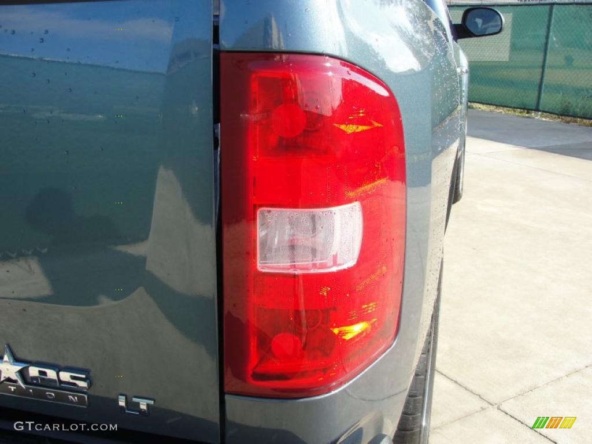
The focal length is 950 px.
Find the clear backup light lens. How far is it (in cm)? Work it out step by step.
Location: (309, 239)
Edges: (258, 244), (361, 233)
Span in the image = sqrt((361 - 258)^2 + (244 - 233)^2) = 104 px
Actual span ≈ 15.3 cm
Depth = focal length * actual span / span in the image = 950 * 15.3 / 104 = 139.8 cm
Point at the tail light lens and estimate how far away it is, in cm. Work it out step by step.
Location: (307, 221)
Edges: (303, 396), (310, 55)
Span in the image = sqrt((310 - 303)^2 + (396 - 55)^2) = 341 px
Actual span ≈ 50.5 cm
Depth = focal length * actual span / span in the image = 950 * 50.5 / 341 = 140.7 cm
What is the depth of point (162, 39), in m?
1.363
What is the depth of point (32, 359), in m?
1.536
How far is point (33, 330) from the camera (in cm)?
152.1
